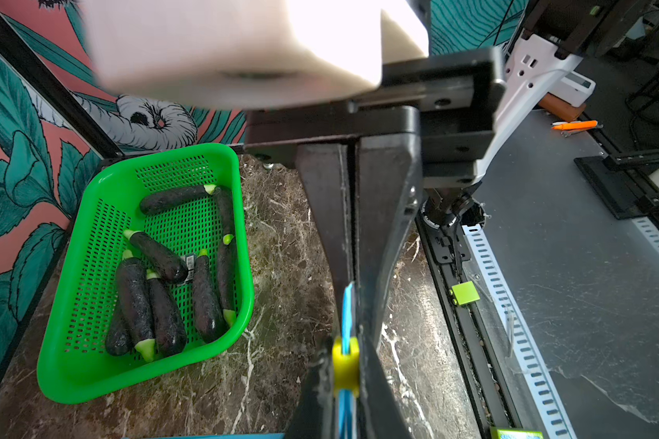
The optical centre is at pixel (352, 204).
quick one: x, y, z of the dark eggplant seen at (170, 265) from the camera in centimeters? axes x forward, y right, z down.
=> (45.3, -30.5, 10.5)
